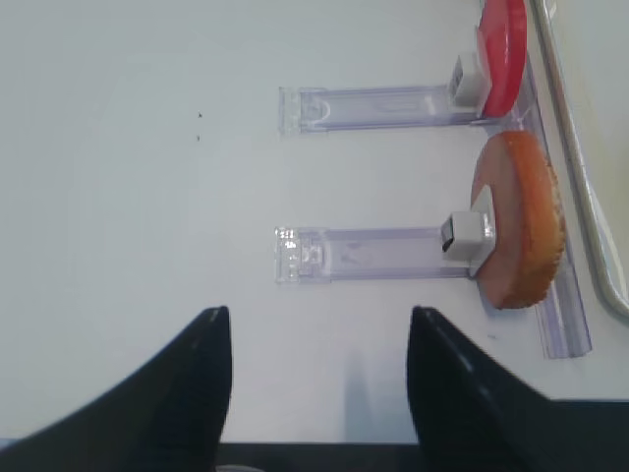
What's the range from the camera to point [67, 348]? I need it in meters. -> In this image, the depth of point [67, 348] is roughly 0.305 meters.
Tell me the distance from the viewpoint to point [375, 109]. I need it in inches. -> In camera coordinates, point [375, 109] has a depth of 14.2 inches.
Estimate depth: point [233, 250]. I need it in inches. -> Seen from the camera, point [233, 250] lies at a depth of 12.7 inches.
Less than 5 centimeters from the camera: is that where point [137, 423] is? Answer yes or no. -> no
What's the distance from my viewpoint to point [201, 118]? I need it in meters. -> The distance between the lens and point [201, 118] is 0.368 meters.
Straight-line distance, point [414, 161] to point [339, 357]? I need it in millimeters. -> The distance from point [414, 161] to point [339, 357] is 144 millimeters.
